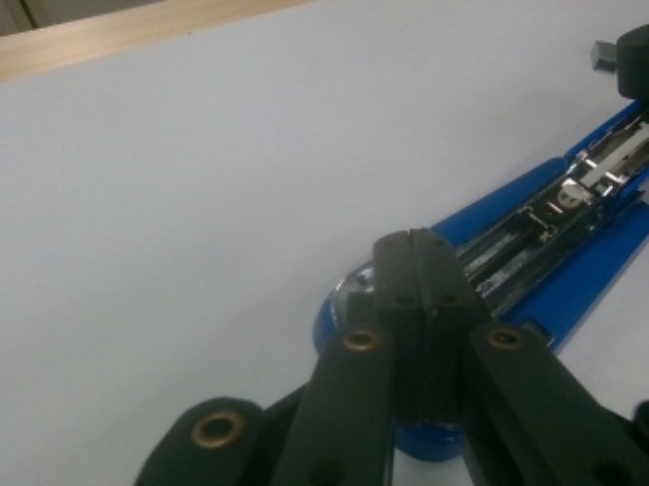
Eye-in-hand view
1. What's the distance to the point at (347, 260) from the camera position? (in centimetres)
I'd say 15.8 cm.
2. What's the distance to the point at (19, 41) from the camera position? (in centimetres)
I'd say 30.0 cm.
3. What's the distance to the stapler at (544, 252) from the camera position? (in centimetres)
I'd say 12.7 cm.
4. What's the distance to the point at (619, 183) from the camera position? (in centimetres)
I'd say 14.3 cm.
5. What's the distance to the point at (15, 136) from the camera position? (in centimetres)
I'd say 20.1 cm.
